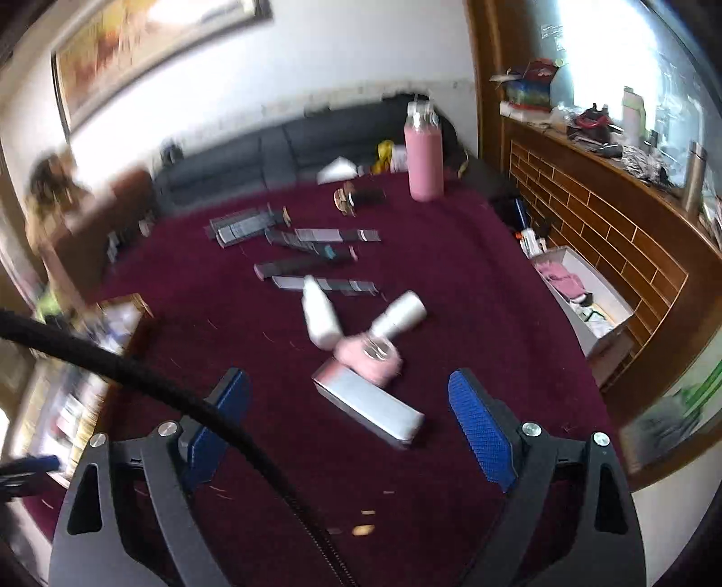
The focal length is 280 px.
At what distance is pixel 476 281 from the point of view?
0.311m

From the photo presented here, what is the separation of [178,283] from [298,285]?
0.242 metres

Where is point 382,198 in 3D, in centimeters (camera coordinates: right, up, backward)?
(6.5, 18.2, -49.1)

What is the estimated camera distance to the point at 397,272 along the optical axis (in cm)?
34.7

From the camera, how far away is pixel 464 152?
128.1cm

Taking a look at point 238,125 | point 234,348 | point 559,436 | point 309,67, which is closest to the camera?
point 559,436

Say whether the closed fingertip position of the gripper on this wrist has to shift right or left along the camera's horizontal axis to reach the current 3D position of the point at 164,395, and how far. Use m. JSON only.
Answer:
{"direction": "left", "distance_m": 0.038}

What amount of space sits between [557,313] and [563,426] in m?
0.133

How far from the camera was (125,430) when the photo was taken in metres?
0.226

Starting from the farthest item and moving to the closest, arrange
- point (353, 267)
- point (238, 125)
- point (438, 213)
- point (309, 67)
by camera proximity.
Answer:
point (238, 125)
point (309, 67)
point (438, 213)
point (353, 267)

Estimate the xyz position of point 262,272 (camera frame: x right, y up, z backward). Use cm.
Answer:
(-12.1, 3.5, -38.6)

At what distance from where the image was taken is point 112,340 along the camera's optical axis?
29.5cm

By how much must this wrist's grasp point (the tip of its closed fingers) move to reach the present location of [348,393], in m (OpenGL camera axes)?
(-0.001, -0.040, -0.082)

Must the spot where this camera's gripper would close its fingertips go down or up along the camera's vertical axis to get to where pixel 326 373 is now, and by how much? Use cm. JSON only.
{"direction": "down", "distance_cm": 2.8}

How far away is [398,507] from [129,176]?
6.534 feet

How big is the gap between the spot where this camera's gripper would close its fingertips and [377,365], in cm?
10.6

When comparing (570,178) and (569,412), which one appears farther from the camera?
(570,178)

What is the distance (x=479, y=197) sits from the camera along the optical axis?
1.468 ft

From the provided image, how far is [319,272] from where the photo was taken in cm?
37.1

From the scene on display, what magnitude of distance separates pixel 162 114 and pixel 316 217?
1631mm

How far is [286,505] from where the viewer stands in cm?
16.9

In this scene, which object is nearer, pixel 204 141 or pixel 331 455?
pixel 331 455

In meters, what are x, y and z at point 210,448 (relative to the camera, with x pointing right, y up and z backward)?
(-0.041, -0.045, -0.067)

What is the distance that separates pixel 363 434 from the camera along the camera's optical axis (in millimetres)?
209

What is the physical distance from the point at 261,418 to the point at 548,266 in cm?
74.0

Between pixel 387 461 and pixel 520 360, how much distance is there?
0.156m
